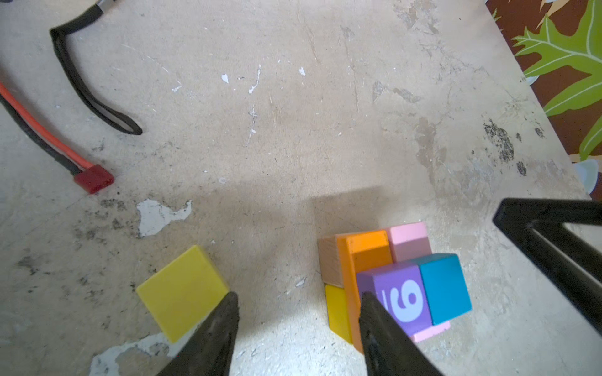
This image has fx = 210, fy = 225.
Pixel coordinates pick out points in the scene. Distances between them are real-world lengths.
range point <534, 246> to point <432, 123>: 175 millimeters.
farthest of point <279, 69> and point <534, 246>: Point <279, 69>.
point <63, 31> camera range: 138 millimeters.
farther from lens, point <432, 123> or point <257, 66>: Point <432, 123>.
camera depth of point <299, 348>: 138 millimeters.
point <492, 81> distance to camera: 311 millimeters.
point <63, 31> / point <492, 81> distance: 474 millimeters.
